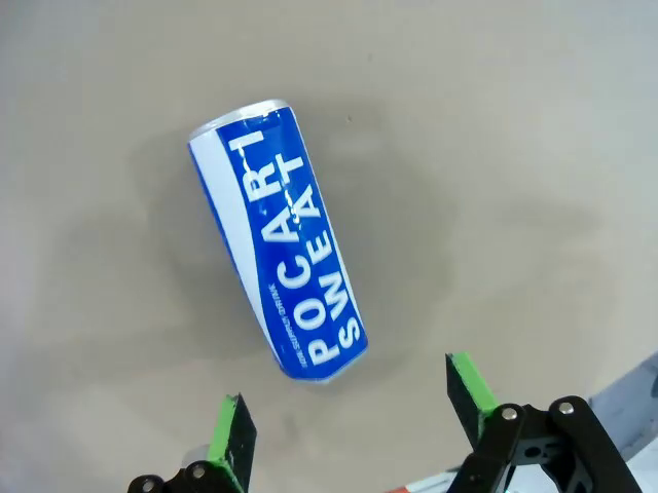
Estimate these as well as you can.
What's the camera depth reading for the blue can located at (x=280, y=239)?

6.2in.

What's the camera depth reading for point (x=248, y=266)?

6.4in.

What's the camera depth reading for point (x=103, y=40)?

5.9in.

What's the camera depth reading for point (x=560, y=447)?

3.3in.

What's the camera depth reading for point (x=45, y=103)?

5.9in.

What's the camera depth reading for point (x=556, y=346)?

12.0in.

Point (x=49, y=96) and point (x=597, y=459): which one is nearer to the camera?

Point (x=597, y=459).

